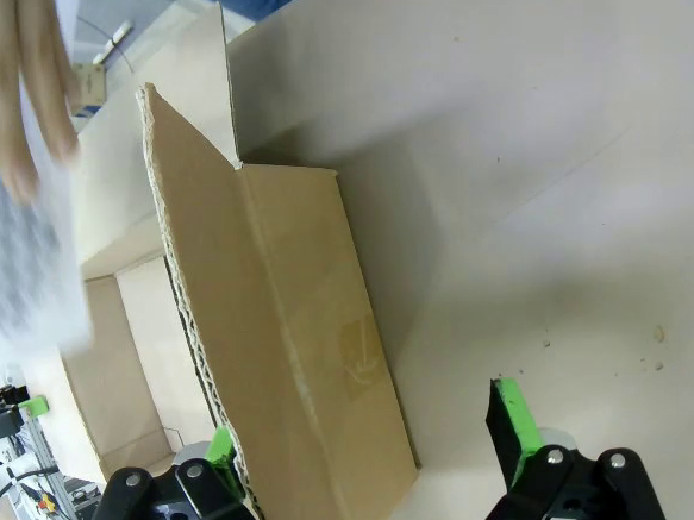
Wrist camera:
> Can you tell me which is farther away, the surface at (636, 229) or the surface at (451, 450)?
surface at (451, 450)
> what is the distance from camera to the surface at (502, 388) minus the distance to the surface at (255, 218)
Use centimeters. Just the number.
-10.0
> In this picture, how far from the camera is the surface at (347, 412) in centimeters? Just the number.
25.4
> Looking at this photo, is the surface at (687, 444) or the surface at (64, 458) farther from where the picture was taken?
surface at (64, 458)
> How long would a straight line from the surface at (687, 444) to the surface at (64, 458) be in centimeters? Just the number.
67.2
